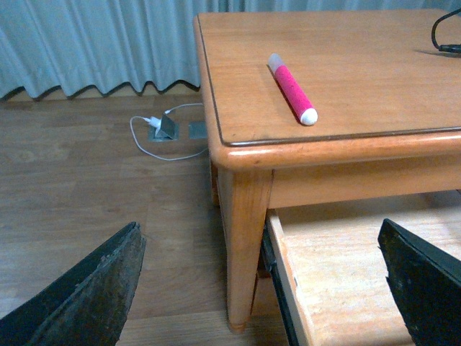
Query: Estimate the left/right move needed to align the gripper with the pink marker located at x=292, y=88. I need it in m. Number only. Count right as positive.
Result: 0.052
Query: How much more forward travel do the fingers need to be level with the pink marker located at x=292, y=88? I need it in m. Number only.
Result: 0.209
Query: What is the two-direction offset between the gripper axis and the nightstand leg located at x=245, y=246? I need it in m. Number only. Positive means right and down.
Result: [0.010, 0.176]
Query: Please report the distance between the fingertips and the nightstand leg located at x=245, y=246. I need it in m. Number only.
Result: 0.252
